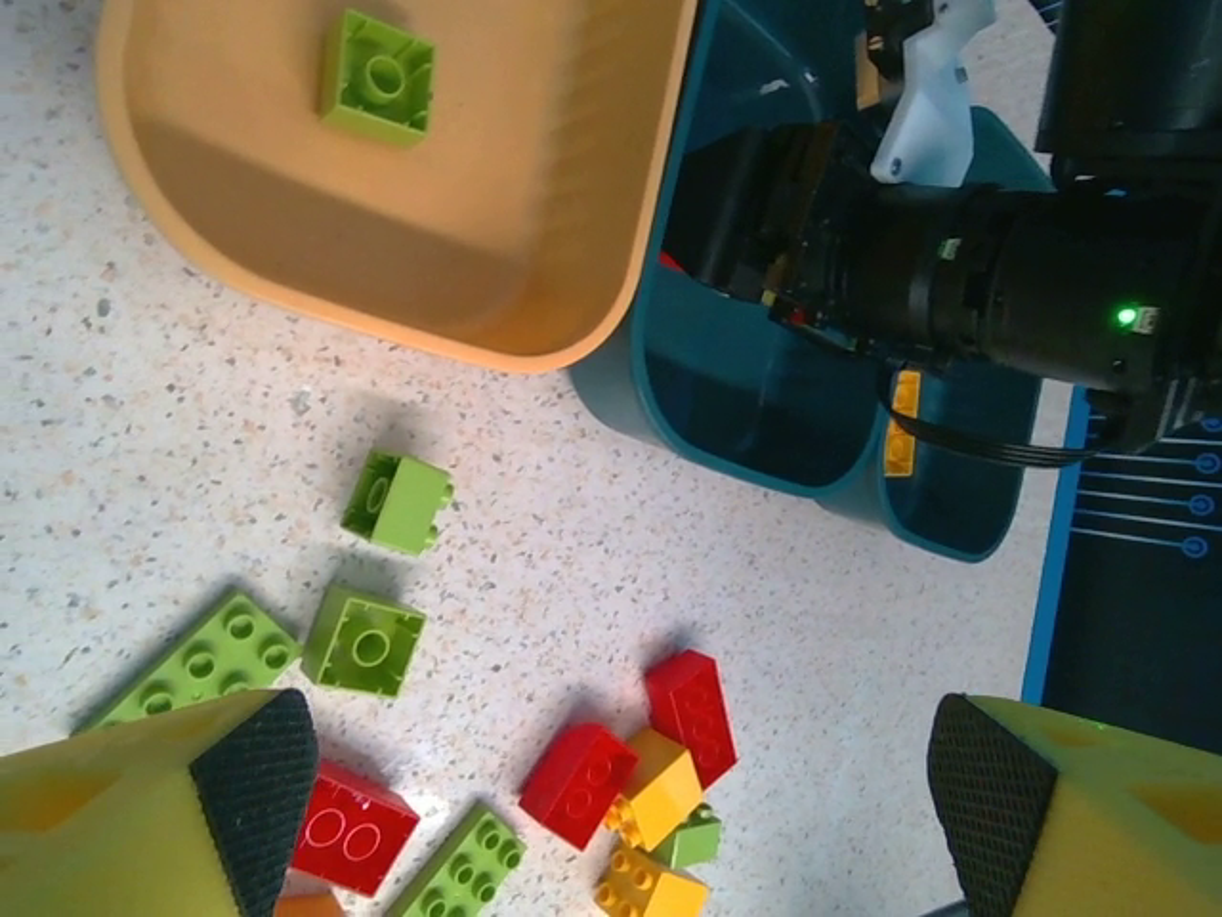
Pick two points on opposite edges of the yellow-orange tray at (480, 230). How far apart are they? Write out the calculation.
True size: about 16.3 cm
Edge pixels: (128, 186), (659, 186)
Apparent size = 659 - 128 = 531 px
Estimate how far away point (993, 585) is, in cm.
60.0
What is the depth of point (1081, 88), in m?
0.194
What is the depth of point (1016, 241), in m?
0.221
